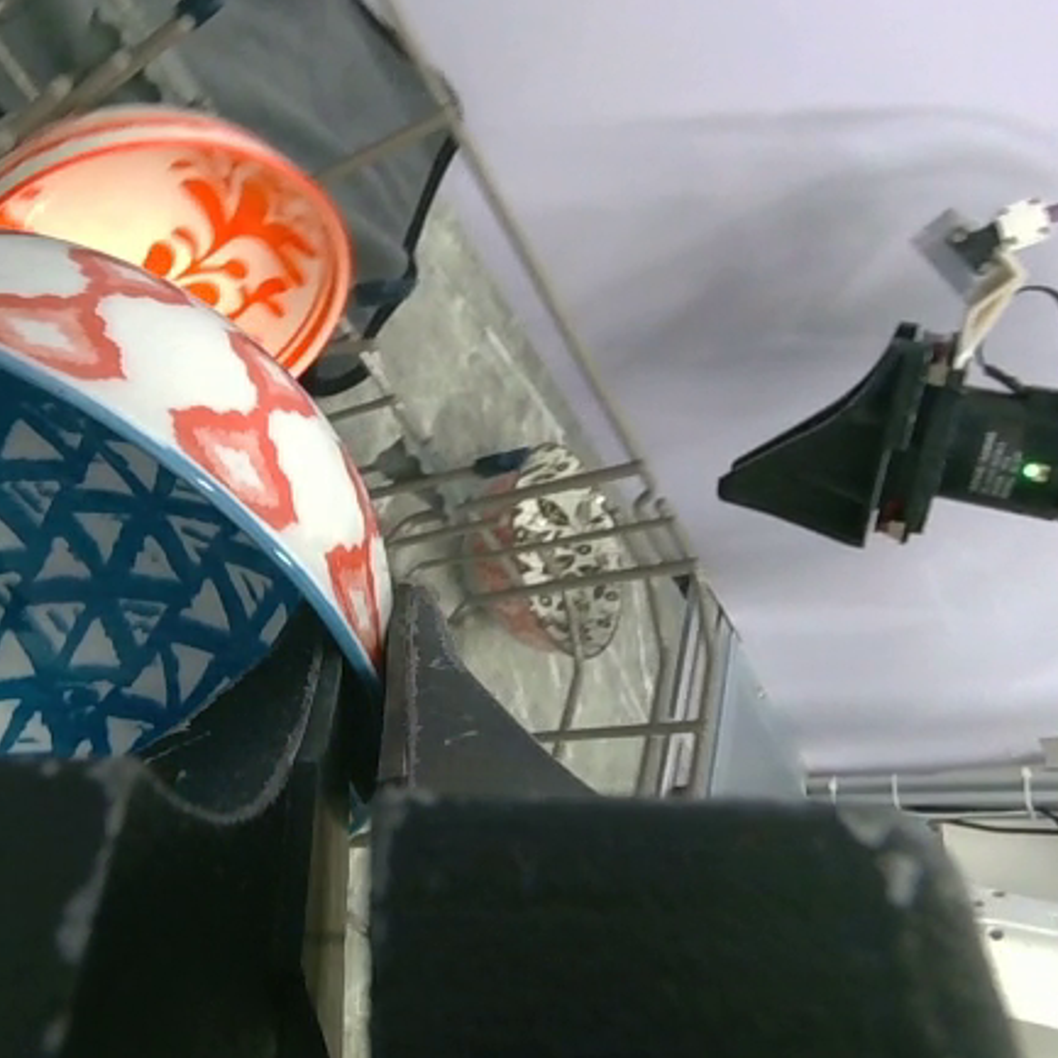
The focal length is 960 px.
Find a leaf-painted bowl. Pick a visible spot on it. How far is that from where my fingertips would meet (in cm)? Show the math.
Where the fingertips would meet: pixel (383, 603), depth: about 14.9 cm
Leaf-painted bowl: pixel (177, 191), depth: about 29.0 cm
Ahead = object depth - fingertip depth = 29.0 - 14.9 = 14.1 cm
Right of the fingertips: about -6.8 cm
Down from the fingertips: about -10.8 cm
Straight-line distance = sqrt(ahead^2 + right^2 + down^2) = sqrt(14.1^2 + (-6.8)^2 + (-10.8)^2) = 19.0 cm
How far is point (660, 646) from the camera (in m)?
0.72
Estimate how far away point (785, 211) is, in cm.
57.9
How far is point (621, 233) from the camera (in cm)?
61.9
